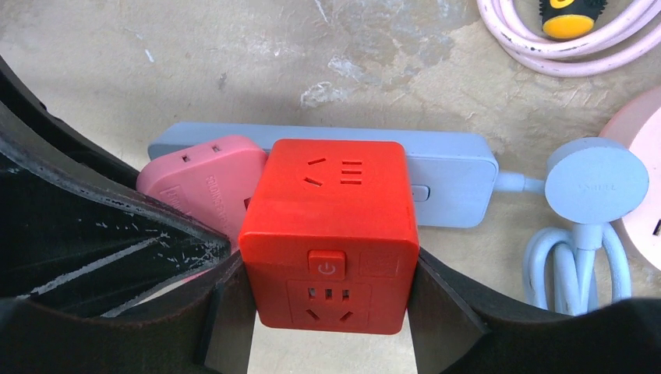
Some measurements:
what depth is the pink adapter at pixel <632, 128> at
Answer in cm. The distance from the camera to the pink adapter at pixel <632, 128> is 15.3cm.
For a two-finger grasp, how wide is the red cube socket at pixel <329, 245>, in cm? The width across the red cube socket at pixel <329, 245> works out to 5.6cm.
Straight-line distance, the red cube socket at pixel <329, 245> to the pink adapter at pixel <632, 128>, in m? The actual distance between the red cube socket at pixel <329, 245> and the pink adapter at pixel <632, 128> is close to 0.152m.
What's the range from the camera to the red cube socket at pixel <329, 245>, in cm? The red cube socket at pixel <329, 245> sits 10.7cm from the camera.
